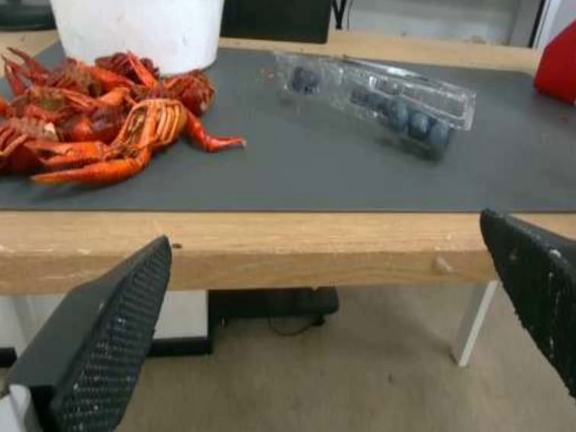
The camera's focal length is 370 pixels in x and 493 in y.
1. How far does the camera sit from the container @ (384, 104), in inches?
14 inches from the camera.
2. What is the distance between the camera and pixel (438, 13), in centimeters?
The depth is 279 centimeters.
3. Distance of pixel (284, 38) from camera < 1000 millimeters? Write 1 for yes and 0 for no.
1
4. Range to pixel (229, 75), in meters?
About 0.48 meters.
